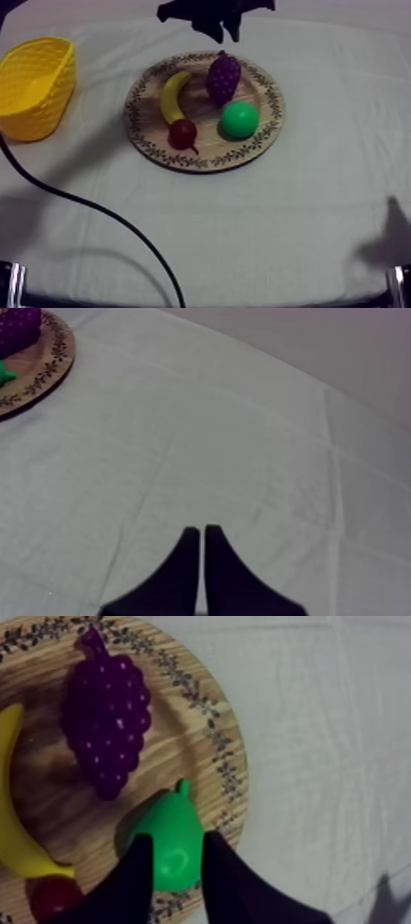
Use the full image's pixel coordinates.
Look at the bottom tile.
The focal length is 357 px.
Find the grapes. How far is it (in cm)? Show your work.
Location: (105, 719)
Edges: (86, 778), (123, 654)
Apparent size = √((123 - 86)² + (778 - 654)²) = 129 px
Actual size ≈ 10.6 cm
Depth = focal length × actual size / apparent size = 357 × 10.6 / 129 = 29.3 cm
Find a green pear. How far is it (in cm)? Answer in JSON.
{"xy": [171, 840], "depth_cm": 27.2}
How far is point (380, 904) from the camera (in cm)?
39.8
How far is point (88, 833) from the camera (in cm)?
31.5
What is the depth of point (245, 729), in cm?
35.3
